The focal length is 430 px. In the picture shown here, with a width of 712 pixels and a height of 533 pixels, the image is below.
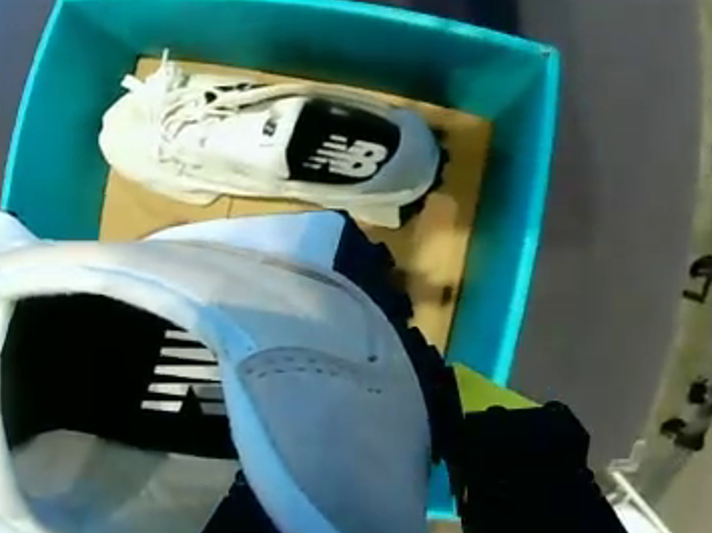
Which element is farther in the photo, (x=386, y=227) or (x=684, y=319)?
(x=684, y=319)

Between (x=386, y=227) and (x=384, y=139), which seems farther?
(x=386, y=227)

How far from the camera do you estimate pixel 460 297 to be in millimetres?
346

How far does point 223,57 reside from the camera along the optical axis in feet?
1.063

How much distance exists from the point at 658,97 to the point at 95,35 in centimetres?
54.8

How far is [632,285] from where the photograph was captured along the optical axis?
348 millimetres

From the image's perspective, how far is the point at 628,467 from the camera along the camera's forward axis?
1.197 ft

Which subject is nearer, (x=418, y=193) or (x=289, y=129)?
(x=289, y=129)

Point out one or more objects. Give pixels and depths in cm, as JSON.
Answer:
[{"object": "white shoe", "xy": [269, 145], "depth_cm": 24.6}]

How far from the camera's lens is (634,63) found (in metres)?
0.324

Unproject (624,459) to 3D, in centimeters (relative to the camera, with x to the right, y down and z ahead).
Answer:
(28.1, 22.8, 36.5)

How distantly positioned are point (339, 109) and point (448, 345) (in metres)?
0.214

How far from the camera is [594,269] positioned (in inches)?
13.74

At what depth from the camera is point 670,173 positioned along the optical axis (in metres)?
0.333

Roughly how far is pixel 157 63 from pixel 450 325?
0.375m

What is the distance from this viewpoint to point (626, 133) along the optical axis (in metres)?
0.333

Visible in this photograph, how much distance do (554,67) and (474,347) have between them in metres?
0.186

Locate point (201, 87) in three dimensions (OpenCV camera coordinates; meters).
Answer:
(-0.126, -0.135, 0.297)
